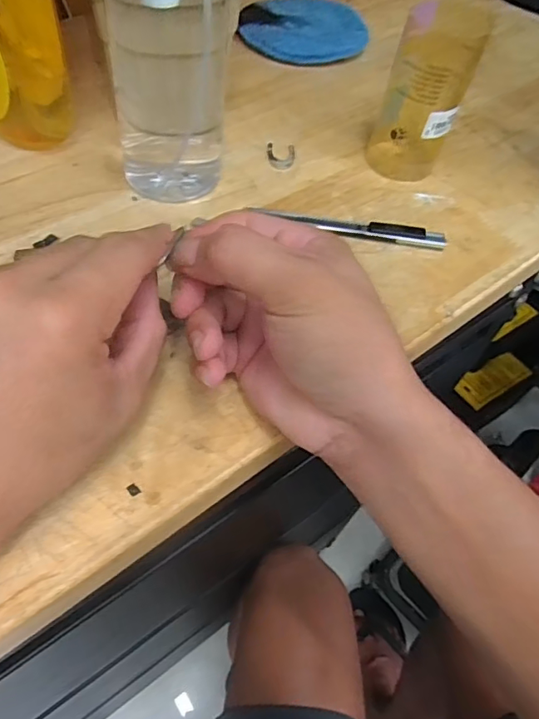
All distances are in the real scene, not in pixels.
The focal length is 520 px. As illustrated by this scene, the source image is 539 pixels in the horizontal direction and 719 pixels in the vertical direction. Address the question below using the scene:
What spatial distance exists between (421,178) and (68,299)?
12.67 inches

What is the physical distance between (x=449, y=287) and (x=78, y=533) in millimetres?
255

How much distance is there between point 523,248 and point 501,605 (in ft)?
0.770

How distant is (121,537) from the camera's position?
21.9 centimetres

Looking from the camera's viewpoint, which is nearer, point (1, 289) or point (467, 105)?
point (1, 289)

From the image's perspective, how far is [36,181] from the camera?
1.133 ft

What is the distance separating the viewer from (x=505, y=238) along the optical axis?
0.367 metres

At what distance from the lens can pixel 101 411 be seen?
184 mm

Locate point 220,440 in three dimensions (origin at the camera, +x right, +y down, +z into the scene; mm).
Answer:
(-25, 40, 251)

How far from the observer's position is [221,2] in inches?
10.67

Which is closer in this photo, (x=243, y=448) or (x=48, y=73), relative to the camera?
(x=243, y=448)

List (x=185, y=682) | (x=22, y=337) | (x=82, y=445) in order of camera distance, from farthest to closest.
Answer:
(x=185, y=682) > (x=82, y=445) > (x=22, y=337)

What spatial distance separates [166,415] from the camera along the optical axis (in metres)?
0.253

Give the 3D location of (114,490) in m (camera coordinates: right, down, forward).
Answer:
(-0.071, 0.059, 0.227)

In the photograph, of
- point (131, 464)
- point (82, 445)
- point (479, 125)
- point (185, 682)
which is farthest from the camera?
point (185, 682)

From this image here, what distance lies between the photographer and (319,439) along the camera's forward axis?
0.230 m

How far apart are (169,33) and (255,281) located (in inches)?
6.63

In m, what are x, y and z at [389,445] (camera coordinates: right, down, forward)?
(0.049, 0.036, 0.218)

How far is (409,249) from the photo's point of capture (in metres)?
0.347

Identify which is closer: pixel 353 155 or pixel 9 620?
pixel 9 620

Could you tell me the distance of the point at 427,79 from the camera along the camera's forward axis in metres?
0.337

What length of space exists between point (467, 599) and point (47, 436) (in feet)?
0.628
